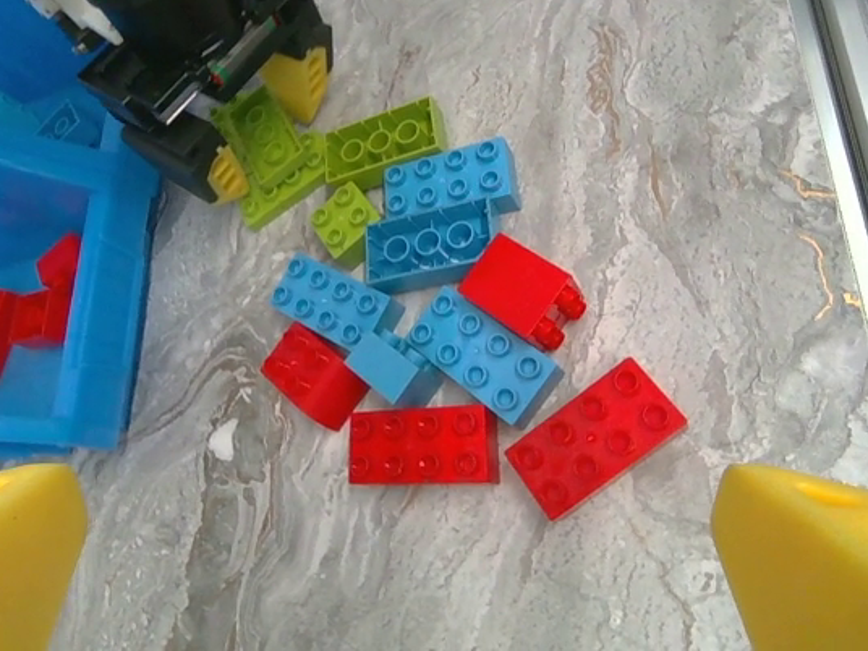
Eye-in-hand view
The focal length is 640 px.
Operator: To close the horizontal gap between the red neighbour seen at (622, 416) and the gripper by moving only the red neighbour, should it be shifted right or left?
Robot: left
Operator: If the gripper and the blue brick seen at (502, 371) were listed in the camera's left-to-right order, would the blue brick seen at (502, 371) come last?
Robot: yes
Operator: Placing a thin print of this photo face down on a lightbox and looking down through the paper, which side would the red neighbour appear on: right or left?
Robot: left
